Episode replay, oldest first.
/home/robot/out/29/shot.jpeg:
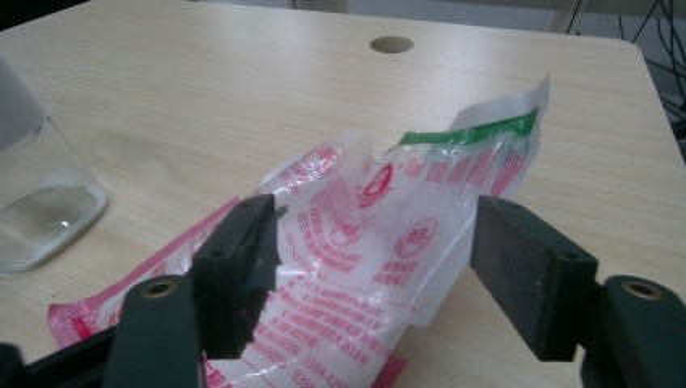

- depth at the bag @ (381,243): 0.151 m
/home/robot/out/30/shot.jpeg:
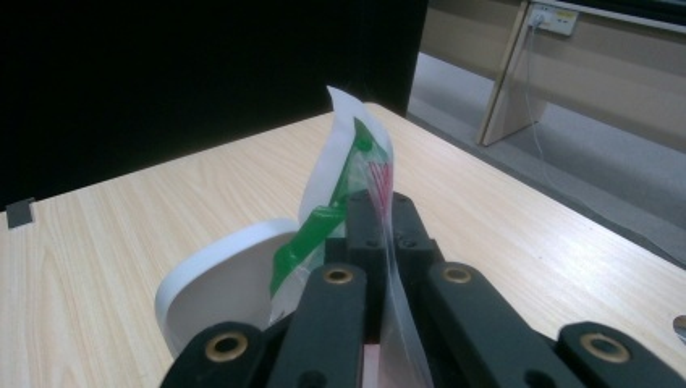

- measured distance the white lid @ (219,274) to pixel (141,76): 0.590 m
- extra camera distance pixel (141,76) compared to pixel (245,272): 0.447 m
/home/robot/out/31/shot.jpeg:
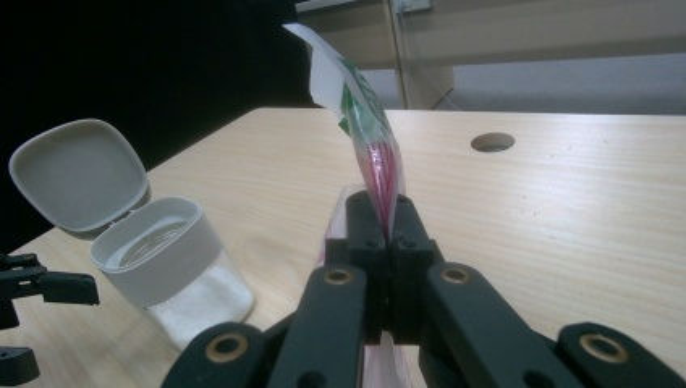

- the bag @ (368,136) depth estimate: 0.110 m
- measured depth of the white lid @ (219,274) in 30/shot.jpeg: 0.136 m
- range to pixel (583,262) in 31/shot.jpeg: 0.259 m
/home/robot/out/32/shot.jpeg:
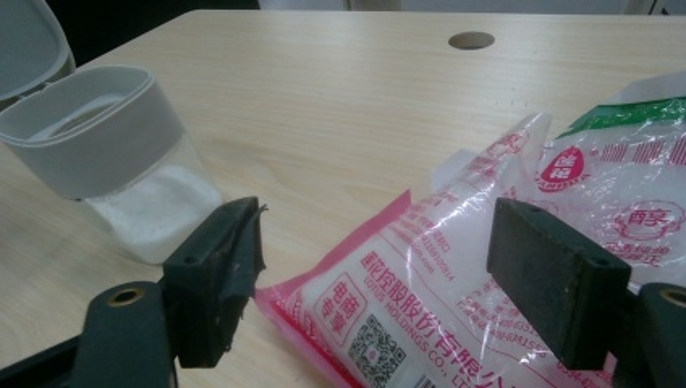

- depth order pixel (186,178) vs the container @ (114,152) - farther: pixel (186,178)
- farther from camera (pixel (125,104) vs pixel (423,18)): pixel (423,18)
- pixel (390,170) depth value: 0.263 m
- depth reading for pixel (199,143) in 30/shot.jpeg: 0.714 m
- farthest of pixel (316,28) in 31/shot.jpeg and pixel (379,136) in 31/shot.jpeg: pixel (316,28) in 31/shot.jpeg
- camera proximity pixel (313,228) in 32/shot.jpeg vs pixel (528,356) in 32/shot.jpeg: pixel (528,356) in 32/shot.jpeg
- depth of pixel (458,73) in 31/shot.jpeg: 2.492 m
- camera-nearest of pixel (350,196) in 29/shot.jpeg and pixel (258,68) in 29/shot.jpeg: pixel (350,196) in 29/shot.jpeg
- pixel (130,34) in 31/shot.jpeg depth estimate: 0.870 m
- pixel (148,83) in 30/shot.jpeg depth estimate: 0.605 m
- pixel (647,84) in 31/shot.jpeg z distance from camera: 1.734 m
